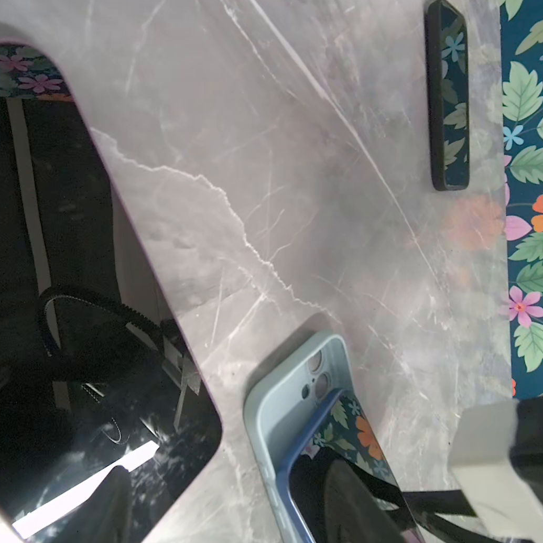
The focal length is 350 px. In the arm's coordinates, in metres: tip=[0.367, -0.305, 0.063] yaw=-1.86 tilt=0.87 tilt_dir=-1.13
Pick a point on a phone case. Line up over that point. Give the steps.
Phone case: at (285, 398)
Going straight down, the gripper lands at: (151, 440)
Error right in the image ≈ 0.081 m
Error up in the image ≈ 0.000 m
Image right, in the arm's axes = (cos(yaw), sin(yaw)) = (cos(-1.86), sin(-1.86)) = (-0.285, -0.958)
Image up, in the arm's axes = (-sin(yaw), cos(yaw)) = (0.958, -0.285)
Move = error right × image right + error up × image up = 0.081 × (-0.285, -0.958) + 0.000 × (0.958, -0.285) = (-0.023, -0.078) m
New position = tip + move = (0.367, -0.305) + (-0.023, -0.078) = (0.344, -0.383) m
Distance to move = √((-0.023)² + (-0.078)²) = 0.081 m
Lined up before the move (within 0.02 m)? 0.081 ≥ 0.02, so no
